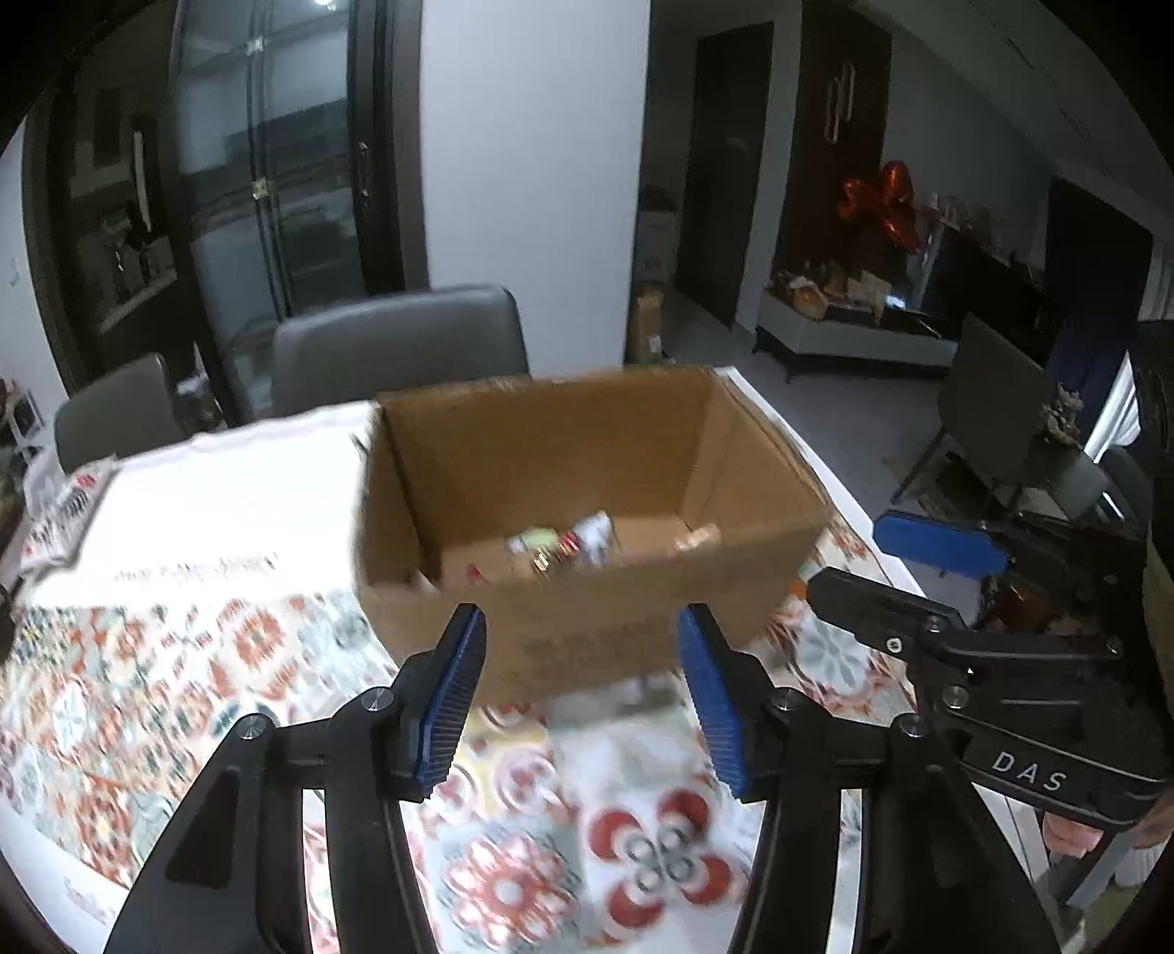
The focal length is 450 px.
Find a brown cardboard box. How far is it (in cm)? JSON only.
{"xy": [662, 448], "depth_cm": 33.9}
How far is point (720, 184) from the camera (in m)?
2.331
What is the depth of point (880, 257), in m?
1.900
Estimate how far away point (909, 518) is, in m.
0.141
